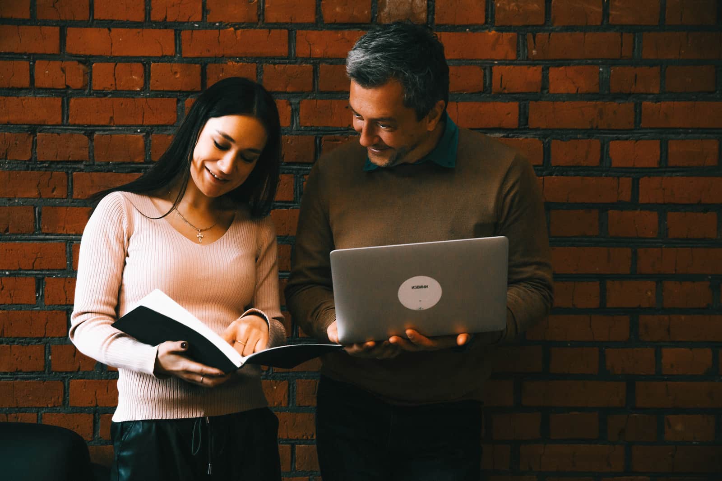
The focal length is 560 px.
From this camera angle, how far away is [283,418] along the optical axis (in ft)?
6.13

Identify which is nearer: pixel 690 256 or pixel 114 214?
pixel 114 214

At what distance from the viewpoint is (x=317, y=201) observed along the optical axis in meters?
1.57

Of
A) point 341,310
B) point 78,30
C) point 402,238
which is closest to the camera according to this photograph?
point 341,310

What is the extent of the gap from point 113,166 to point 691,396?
80.6 inches

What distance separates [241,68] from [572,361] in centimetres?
145

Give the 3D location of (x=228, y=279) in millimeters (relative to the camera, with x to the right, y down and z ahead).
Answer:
(-336, 98, 1408)

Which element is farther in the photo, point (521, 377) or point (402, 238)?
point (521, 377)

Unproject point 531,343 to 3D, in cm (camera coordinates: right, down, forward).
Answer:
(57, 34, 186)

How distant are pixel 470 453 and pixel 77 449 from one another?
103cm

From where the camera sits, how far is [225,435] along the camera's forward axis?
1342 mm

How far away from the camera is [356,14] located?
5.86 feet

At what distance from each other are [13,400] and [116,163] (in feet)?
2.77

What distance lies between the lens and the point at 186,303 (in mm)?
1360

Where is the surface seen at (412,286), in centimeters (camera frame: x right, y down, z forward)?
(11, 10, 118)

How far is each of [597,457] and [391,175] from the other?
1.21 metres

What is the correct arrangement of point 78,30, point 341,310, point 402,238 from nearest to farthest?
point 341,310 < point 402,238 < point 78,30

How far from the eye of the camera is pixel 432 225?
1.44 meters

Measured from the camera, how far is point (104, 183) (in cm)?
179

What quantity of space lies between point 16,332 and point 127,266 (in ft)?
2.50

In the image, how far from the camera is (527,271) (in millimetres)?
1462

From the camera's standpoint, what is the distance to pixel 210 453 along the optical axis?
131 cm

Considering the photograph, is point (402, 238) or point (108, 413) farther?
point (108, 413)
